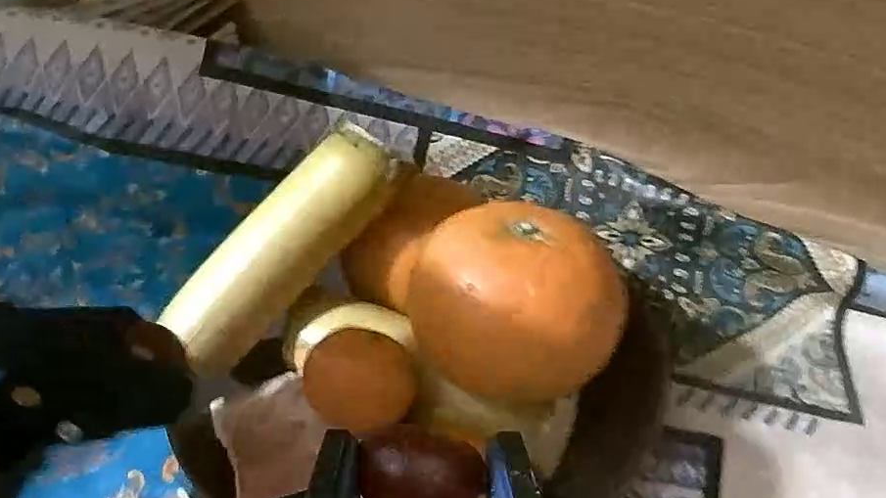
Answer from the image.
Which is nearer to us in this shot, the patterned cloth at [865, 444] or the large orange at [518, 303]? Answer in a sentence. Measured from the camera, the closer of the patterned cloth at [865, 444] and the large orange at [518, 303] is the large orange.
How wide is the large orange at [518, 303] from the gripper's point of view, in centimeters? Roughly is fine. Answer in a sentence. A gripper closing on the large orange at [518, 303] needs an opening of about 6 cm.
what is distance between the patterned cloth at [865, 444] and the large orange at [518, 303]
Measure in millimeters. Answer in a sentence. A straight line from the patterned cloth at [865, 444] to the large orange at [518, 303] would be 183 mm long.
